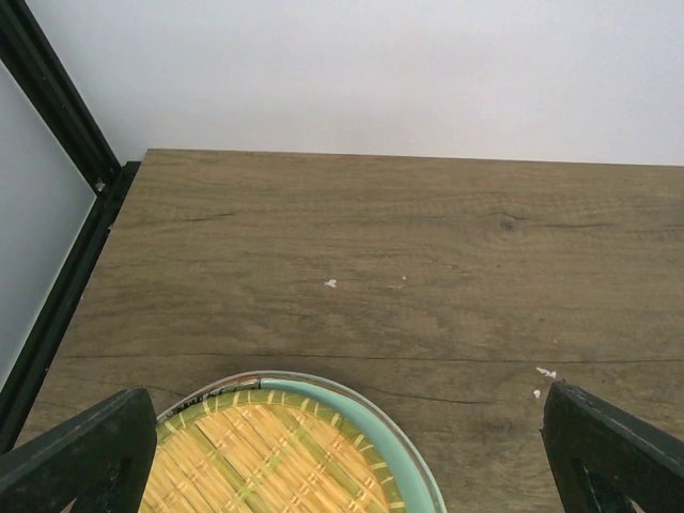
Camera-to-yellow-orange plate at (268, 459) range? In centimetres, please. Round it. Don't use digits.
Twenty-five centimetres.
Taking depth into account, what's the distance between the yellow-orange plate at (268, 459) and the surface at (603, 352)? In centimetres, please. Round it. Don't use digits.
Twenty-seven centimetres.
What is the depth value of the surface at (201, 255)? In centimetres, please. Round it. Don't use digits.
Thirty-eight centimetres.
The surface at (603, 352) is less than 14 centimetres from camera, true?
Nope.
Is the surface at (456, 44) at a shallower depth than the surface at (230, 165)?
Yep.
